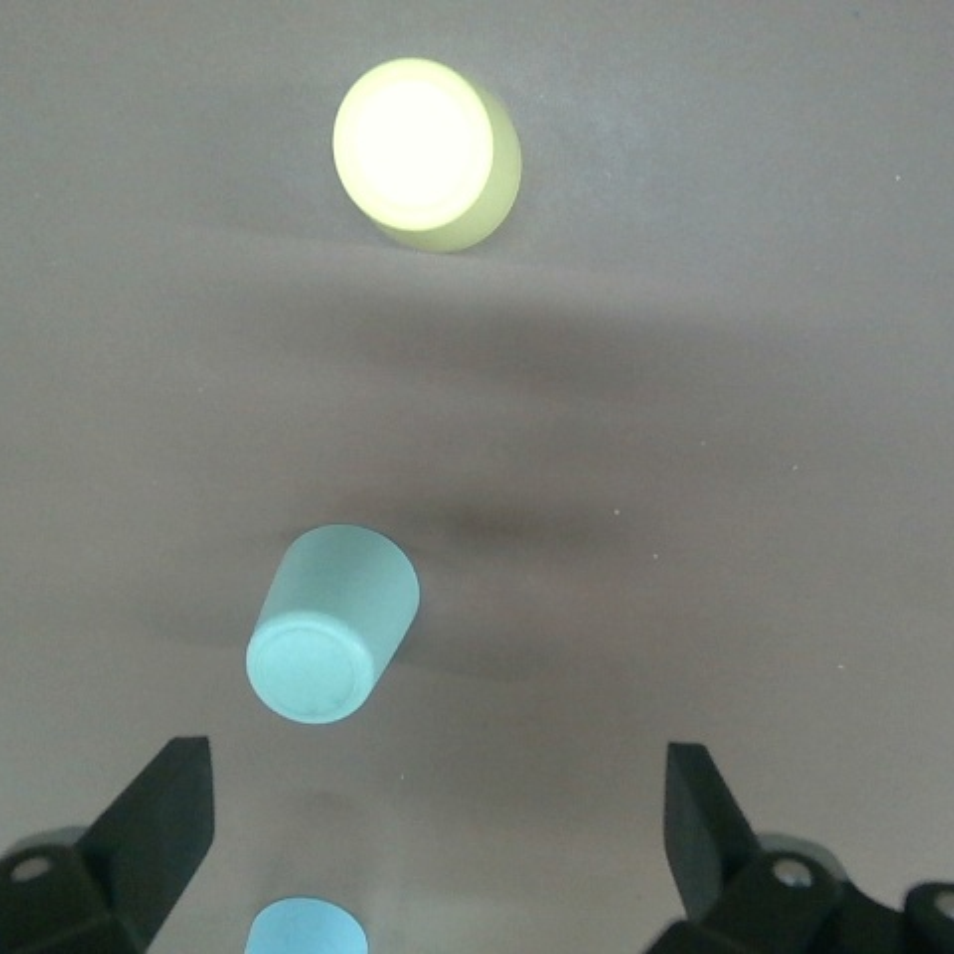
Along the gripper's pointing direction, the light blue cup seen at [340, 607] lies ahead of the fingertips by 17 centimetres.
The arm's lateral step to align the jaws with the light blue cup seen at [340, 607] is 6 centimetres left.
